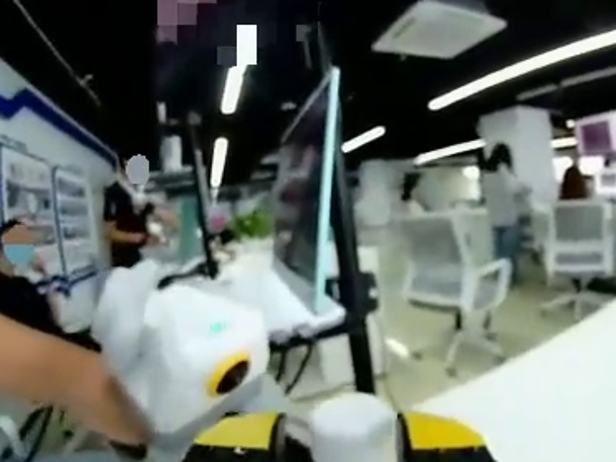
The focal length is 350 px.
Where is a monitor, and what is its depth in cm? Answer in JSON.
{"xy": [312, 262], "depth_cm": 35.0}
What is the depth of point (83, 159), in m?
3.21
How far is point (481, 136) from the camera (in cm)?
518.9
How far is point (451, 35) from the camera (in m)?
2.59
